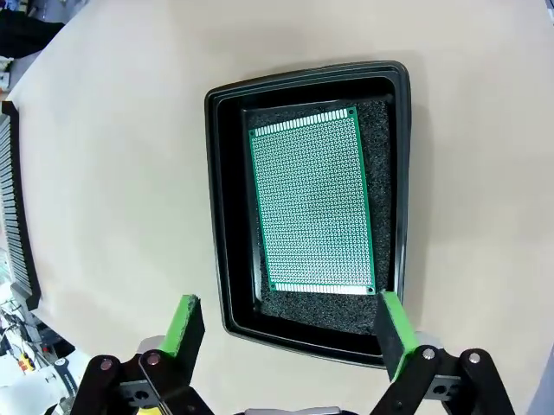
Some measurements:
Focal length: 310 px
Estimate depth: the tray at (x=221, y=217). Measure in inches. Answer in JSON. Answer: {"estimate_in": 8.8}
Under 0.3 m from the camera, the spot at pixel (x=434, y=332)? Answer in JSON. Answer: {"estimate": true}
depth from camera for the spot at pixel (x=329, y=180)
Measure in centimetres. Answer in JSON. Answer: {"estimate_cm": 19.9}
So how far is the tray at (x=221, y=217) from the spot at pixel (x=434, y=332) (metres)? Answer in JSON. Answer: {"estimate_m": 0.176}
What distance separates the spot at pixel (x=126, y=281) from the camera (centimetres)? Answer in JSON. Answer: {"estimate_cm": 35.4}
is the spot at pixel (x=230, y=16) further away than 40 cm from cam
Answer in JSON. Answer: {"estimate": false}
